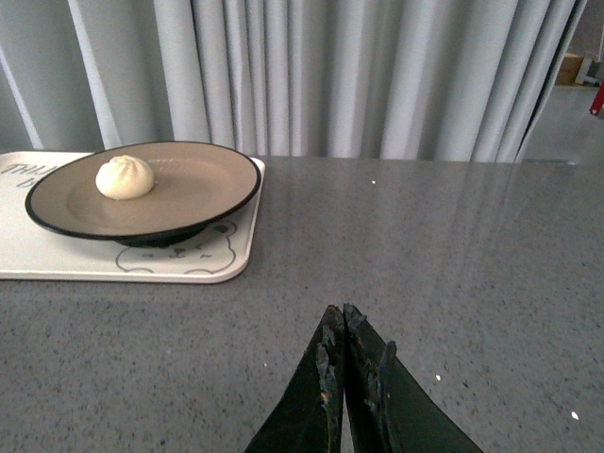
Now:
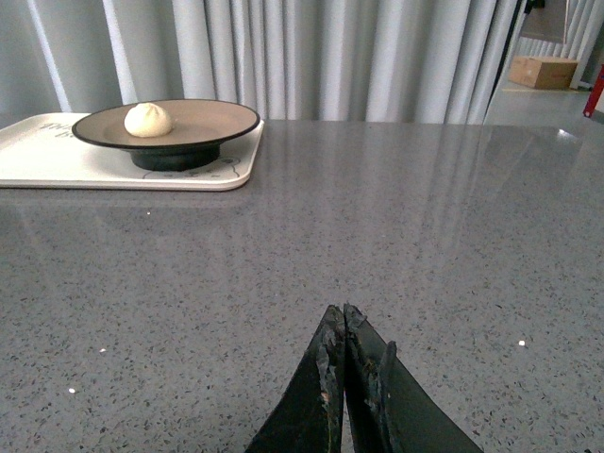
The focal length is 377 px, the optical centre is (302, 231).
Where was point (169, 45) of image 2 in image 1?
[154, 72]
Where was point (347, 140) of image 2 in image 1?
[363, 189]
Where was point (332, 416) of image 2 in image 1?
on the gripper
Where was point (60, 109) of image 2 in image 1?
[30, 144]
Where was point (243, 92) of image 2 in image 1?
[241, 124]
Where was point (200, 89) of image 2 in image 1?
[190, 120]
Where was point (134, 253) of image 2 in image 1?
[93, 411]
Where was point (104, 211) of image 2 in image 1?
[61, 323]
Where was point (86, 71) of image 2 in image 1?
[57, 100]
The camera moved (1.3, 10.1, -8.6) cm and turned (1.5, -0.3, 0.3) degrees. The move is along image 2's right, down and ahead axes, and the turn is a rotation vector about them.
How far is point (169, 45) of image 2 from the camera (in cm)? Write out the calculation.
Match in image 1: (154, 72)
Lens distortion: small
Without the rotation = (154, 72) rotated by (-1.5, 0.3, -0.3) degrees = (157, 85)
Parallax in y = 85 - 45 = 40 px
Pixels from centre = 85 - 231 = -146 px
Depth = (focal length * move down - pixels from centre * move ahead) / parallax = (377 * 10.1 - (-146) * (-8.6)) / 40 = (3807.7 - 1255.6) / 40 = 2552.1 / 40 = 63.8 cm
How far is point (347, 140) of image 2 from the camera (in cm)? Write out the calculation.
Match in image 1: (363, 189)
Lens distortion: small
Without the rotation = (363, 189) rotated by (-1.5, 0.3, -0.3) degrees = (365, 199)
Parallax in y = 199 - 140 = 59 px
Pixels from centre = 199 - 231 = -32 px
Depth = (focal length * move down - pixels from centre * move ahead) / parallax = (377 * 10.1 - (-32) * (-8.6)) / 59 = (3807.7 - 275.2) / 59 = 3532.5 / 59 = 59.9 cm
